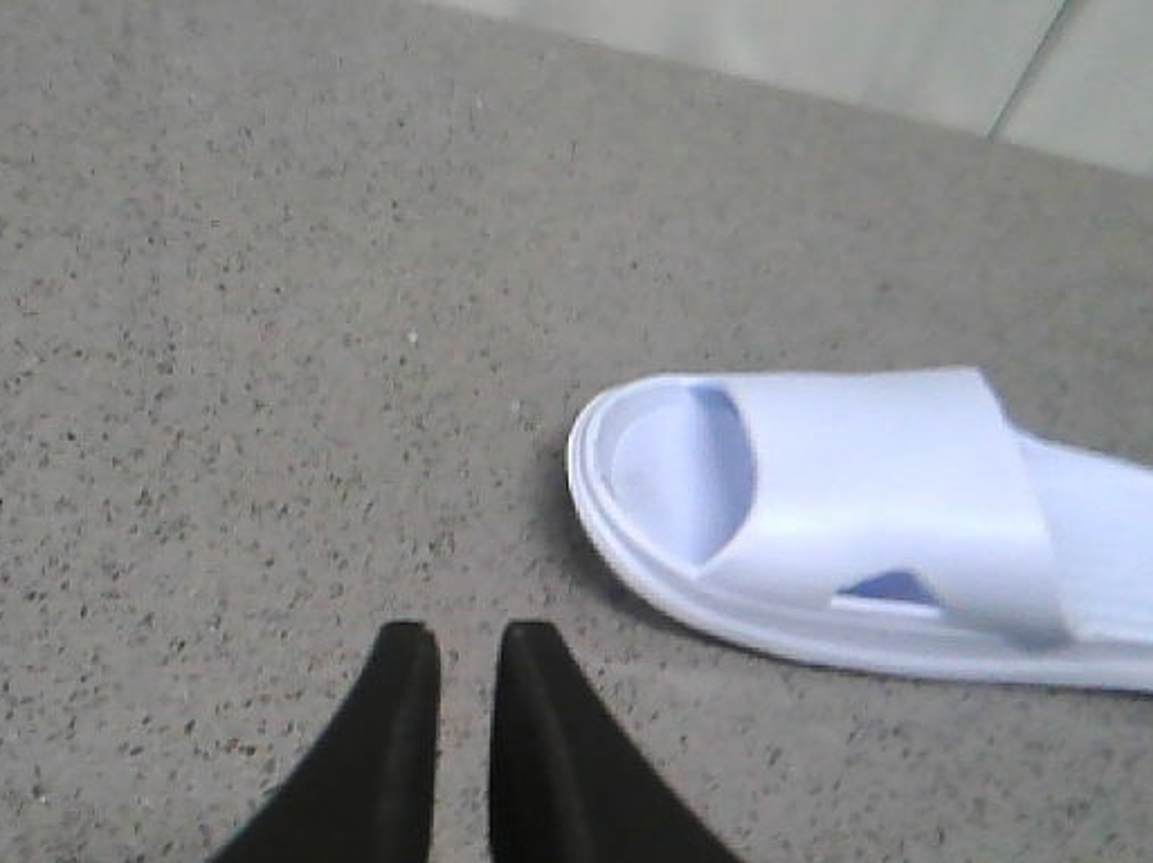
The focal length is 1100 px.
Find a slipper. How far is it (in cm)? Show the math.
Location: (864, 522)
Endpoints: (872, 671), (892, 373)
Span in the image = √((892 - 872)² + (671 - 373)²) = 299 px
Physical span ≈ 9.0 cm
Depth = focal length × physical span / span in the image = 1100 × 9.0 / 299 = 33.1 cm
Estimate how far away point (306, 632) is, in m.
0.292
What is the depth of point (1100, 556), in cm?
31.4
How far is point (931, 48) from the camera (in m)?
0.562
